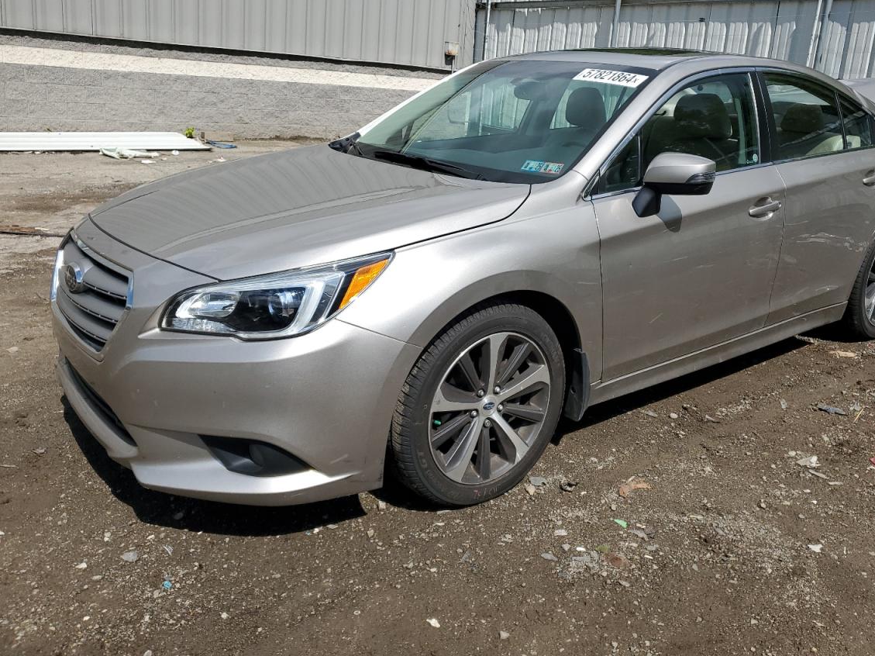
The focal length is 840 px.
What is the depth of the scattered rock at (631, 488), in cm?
347.6
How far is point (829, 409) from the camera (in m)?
4.387
